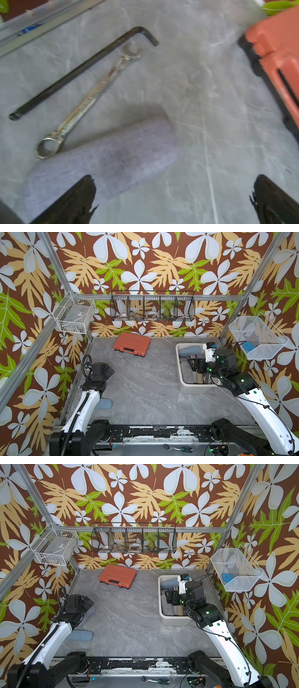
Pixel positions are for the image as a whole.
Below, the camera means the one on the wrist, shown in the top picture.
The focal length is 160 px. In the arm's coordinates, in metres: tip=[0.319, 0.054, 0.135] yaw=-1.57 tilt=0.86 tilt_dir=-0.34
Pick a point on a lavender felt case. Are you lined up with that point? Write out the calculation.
Lavender felt case: pixel (103, 158)
Going straight down, the gripper lands at: (142, 169)
Error right in the picture ≈ -0.042 m
Error up in the picture ≈ 0.011 m
Picture right, in the arm's axes = (cos(yaw), sin(yaw)) = (cos(-1.57), sin(-1.57)) = (0.001, -1.000)
Picture up, in the arm's axes = (-sin(yaw), cos(yaw)) = (1.000, 0.001)
Move = error right · picture right + error up · picture up = -0.042 · (0.001, -1.000) + 0.011 · (1.000, 0.001) = (0.011, 0.042) m
New position = tip + move = (0.319, 0.054) + (0.011, 0.042) = (0.330, 0.096) m
Distance to move = √(0.011² + 0.042²) = 0.043 m
Lined up (within 0.02 m)? 0.043 ≥ 0.02, so no
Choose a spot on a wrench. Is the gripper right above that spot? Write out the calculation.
Wrench: pixel (90, 100)
Going straight down, the gripper lands at: (142, 169)
Error right in the picture ≈ -0.065 m
Error up in the picture ≈ 0.076 m
Picture right, in the arm's axes = (cos(yaw), sin(yaw)) = (cos(-1.57), sin(-1.57)) = (0.001, -1.000)
Picture up, in the arm's axes = (-sin(yaw), cos(yaw)) = (1.000, 0.001)
Move = error right · picture right + error up · picture up = -0.065 · (0.001, -1.000) + 0.076 · (1.000, 0.001) = (0.076, 0.065) m
New position = tip + move = (0.319, 0.054) + (0.076, 0.065) = (0.395, 0.119) m
Distance to move = √(0.076² + 0.065²) = 0.100 m
Lined up (within 0.02 m)? 0.100 ≥ 0.02, so no
